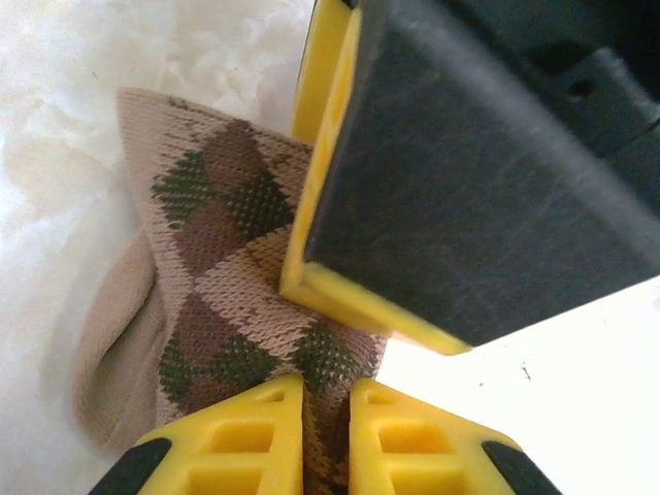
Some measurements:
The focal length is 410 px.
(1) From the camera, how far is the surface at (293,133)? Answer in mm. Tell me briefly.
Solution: The range from the camera to the surface at (293,133) is 133 mm.
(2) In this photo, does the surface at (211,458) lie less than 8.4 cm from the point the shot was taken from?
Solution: Yes.
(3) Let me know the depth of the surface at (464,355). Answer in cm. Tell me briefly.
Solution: Along the camera's viewing axis, the surface at (464,355) is 16.0 cm out.
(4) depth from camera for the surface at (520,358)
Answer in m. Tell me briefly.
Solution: The distance from the camera to the surface at (520,358) is 0.173 m.
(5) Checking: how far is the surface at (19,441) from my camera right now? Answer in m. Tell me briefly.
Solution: The z-distance from the camera to the surface at (19,441) is 0.096 m.
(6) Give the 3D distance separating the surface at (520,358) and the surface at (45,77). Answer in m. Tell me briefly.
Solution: The surface at (45,77) lies at a distance from the surface at (520,358) of about 0.203 m.
